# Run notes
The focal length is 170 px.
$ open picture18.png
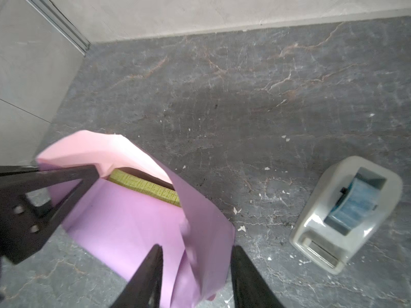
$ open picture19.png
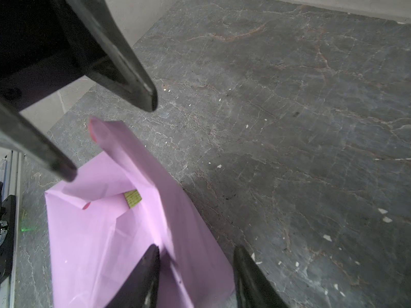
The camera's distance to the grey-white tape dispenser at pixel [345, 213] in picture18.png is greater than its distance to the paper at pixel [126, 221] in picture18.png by 2 centimetres.
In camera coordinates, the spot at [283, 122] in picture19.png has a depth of 24 centimetres.
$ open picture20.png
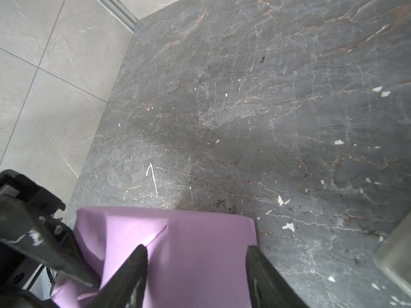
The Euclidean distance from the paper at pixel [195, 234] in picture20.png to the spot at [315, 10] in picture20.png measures 27 centimetres.
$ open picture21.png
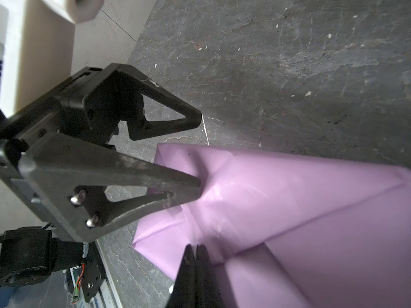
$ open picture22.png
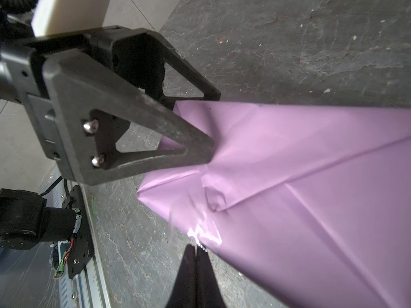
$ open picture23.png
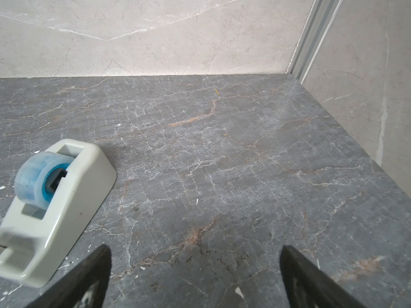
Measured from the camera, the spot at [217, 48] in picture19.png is 36 centimetres away.
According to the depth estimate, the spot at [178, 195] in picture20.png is 27 centimetres from the camera.
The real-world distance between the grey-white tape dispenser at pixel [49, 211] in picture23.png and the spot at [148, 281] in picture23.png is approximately 10 centimetres.
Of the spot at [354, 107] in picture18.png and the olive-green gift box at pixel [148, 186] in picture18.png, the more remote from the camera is the spot at [354, 107] in picture18.png.
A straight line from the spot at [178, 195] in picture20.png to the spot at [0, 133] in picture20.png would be 57 centimetres long.
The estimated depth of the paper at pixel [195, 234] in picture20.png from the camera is 11 centimetres.
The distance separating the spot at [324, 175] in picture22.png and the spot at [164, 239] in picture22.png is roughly 24 centimetres.
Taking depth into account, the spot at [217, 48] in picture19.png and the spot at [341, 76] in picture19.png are 22 centimetres apart.
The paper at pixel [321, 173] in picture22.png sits 7 centimetres from the camera.
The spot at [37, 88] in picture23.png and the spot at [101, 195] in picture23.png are 30 centimetres apart.
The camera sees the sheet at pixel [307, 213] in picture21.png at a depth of 7 centimetres.
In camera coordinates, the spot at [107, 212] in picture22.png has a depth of 35 centimetres.
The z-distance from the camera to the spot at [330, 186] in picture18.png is 19 centimetres.
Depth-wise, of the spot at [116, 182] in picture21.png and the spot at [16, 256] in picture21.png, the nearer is the spot at [116, 182] in picture21.png.
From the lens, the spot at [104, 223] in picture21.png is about 10 centimetres away.
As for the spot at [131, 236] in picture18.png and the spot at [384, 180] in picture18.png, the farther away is the spot at [384, 180] in picture18.png.
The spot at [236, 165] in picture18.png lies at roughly 28 centimetres from the camera.
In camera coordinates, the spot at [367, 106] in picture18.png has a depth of 25 centimetres.
